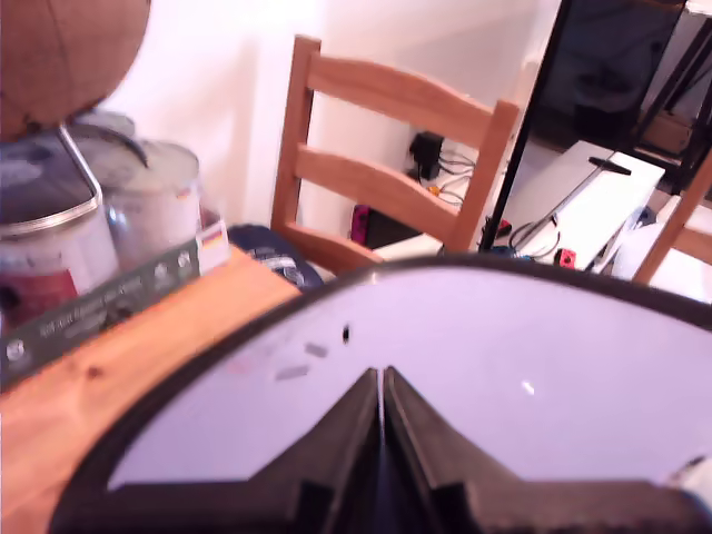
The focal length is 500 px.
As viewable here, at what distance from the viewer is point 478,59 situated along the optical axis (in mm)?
1275

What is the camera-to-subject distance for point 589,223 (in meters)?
1.415

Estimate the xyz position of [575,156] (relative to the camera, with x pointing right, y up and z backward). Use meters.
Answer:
(0.756, 0.385, -1.776)

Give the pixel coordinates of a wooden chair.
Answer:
(389,167)

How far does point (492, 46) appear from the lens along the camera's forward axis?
130.1 centimetres

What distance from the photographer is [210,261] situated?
54.4 centimetres

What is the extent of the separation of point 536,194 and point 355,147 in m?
0.688

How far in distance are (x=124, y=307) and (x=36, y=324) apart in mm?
78

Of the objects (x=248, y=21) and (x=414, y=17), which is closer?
(x=248, y=21)

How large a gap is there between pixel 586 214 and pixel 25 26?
1.439 meters

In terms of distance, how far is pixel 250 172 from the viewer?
0.844 metres

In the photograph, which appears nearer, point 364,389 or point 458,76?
point 364,389

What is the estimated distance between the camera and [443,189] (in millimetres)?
1390

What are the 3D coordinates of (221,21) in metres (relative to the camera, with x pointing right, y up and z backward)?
(-0.182, 0.322, -0.667)

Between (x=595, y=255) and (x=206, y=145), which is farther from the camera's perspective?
(x=595, y=255)

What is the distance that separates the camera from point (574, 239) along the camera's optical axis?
133.5 cm

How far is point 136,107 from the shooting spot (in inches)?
24.88

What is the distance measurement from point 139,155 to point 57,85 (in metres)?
0.164
